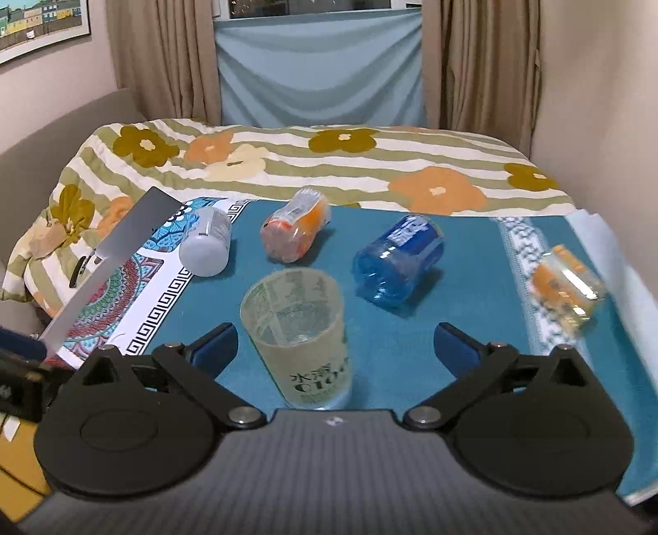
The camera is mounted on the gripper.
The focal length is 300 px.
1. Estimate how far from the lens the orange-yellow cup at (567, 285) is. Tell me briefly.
The depth is 23.7 centimeters.
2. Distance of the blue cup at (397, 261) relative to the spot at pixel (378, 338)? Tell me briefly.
Around 7.2 centimeters.
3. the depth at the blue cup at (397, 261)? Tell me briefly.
Estimated at 26.7 centimeters.
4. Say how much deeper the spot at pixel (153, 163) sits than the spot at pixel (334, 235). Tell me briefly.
65.0 centimeters.
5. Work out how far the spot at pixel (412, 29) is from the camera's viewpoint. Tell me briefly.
Looks like 116.1 centimeters.
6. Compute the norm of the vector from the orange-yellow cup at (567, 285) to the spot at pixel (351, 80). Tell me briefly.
Just about 147.1 centimeters.
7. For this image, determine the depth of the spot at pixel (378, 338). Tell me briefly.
Maybe 27.3 centimeters.
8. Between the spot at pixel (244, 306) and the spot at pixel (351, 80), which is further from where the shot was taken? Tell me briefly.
The spot at pixel (351, 80), by depth.
